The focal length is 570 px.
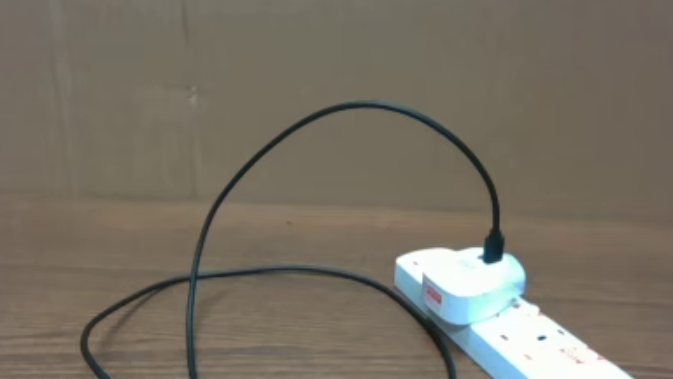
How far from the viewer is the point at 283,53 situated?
58.6cm

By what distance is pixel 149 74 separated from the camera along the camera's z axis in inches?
23.57

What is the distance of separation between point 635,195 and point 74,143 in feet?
2.017

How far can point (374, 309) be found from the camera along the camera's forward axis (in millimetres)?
448

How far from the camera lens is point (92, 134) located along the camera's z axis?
0.622 m

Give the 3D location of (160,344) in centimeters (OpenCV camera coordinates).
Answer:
(-12.7, 11.2, 39.7)

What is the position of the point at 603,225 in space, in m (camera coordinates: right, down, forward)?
(0.280, 0.039, 0.608)

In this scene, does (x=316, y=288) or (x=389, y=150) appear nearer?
(x=316, y=288)

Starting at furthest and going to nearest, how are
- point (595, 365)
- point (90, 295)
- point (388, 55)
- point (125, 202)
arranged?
1. point (125, 202)
2. point (388, 55)
3. point (90, 295)
4. point (595, 365)

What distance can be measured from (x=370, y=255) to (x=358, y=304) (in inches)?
3.32

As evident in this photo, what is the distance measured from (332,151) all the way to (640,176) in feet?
1.070

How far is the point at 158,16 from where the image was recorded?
57.9 centimetres

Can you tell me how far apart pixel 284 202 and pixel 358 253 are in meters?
0.137

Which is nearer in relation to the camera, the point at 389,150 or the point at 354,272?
the point at 354,272

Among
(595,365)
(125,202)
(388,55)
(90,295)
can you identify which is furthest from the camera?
(125,202)

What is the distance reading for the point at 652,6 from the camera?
558 mm

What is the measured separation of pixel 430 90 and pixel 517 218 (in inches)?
6.59

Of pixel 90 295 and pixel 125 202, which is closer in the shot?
pixel 90 295

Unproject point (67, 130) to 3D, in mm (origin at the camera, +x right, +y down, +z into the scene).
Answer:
(-299, -65, 622)

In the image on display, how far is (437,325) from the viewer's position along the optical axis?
16.75 inches

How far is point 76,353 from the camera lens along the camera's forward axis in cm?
38.3

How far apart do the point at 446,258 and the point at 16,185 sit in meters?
0.512

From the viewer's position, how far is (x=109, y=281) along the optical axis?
0.473 meters
